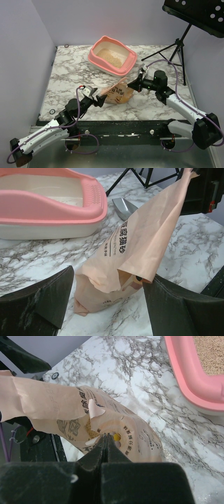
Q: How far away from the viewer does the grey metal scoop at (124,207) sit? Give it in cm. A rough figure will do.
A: Close to 56 centimeters.
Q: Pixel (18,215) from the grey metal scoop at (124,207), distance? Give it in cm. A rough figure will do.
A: Approximately 37 centimeters.
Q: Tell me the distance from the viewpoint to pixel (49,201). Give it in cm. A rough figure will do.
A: About 33 centimeters from the camera.
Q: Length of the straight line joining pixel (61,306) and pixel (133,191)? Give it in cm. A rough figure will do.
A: Close to 69 centimeters.
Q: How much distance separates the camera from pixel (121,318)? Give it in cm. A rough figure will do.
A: It's about 31 centimeters away.
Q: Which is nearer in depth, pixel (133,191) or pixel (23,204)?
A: That's pixel (23,204).
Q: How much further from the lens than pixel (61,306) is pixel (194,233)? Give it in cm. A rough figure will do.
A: Roughly 43 centimeters farther from the camera.
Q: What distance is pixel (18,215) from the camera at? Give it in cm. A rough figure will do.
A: Depth: 33 centimeters.
